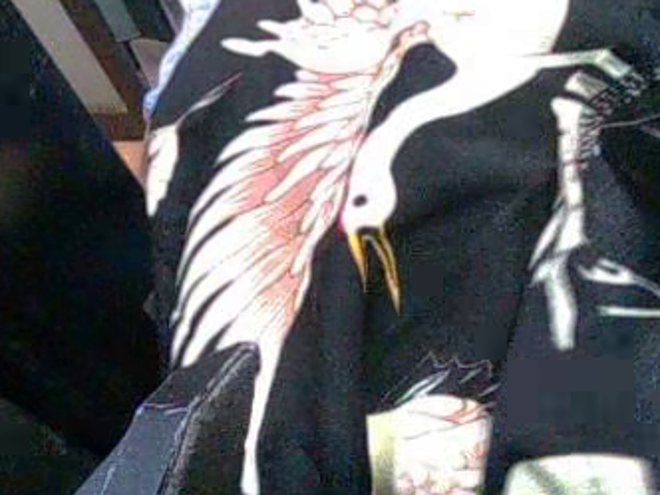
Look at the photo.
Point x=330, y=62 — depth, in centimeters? 24.8 centimeters.
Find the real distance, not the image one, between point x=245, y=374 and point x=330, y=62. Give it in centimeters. Looks like 15.9 centimeters.
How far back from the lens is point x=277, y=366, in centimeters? It's 18.6 centimeters away.
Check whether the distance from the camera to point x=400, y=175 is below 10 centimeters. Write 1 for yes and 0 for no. 0
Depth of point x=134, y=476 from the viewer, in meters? It's about 0.081 meters away.
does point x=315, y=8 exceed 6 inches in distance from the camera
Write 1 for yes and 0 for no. 1
